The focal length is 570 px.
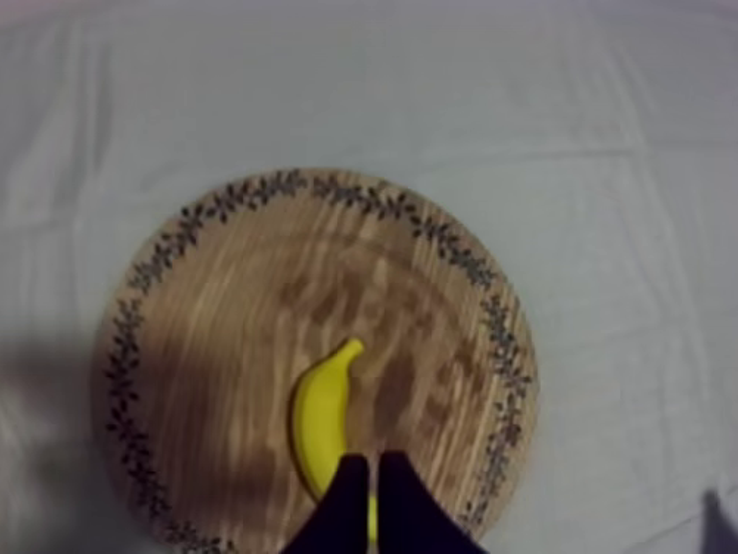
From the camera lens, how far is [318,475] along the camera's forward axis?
15.46 inches

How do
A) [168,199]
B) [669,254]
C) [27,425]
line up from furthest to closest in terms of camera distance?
[669,254] > [168,199] > [27,425]

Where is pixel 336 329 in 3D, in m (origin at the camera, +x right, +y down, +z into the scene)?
(-0.025, 0.041, 0.443)

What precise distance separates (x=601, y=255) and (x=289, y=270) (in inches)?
11.14

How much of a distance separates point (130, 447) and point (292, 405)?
5.05 inches

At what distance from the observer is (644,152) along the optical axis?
54.1cm

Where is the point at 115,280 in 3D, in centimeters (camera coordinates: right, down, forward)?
(-19.9, 0.3, 41.8)

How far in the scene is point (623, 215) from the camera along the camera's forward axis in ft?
1.69

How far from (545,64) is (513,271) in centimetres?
24.0

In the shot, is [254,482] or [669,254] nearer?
[254,482]

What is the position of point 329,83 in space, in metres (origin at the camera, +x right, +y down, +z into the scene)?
(-0.036, -0.178, 0.503)

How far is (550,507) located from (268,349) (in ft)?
0.86

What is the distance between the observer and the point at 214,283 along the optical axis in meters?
0.43

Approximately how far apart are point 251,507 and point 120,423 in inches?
4.59

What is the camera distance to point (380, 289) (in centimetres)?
45.8

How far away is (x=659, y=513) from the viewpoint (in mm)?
440

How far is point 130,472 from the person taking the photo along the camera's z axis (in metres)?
0.38

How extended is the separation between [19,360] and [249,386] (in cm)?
19.0

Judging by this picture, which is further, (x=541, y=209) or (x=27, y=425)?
(x=541, y=209)

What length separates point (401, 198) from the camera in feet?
1.58

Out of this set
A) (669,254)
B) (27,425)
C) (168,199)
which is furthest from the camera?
(669,254)

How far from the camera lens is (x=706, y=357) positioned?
49.2 centimetres

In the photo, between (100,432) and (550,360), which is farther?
(550,360)
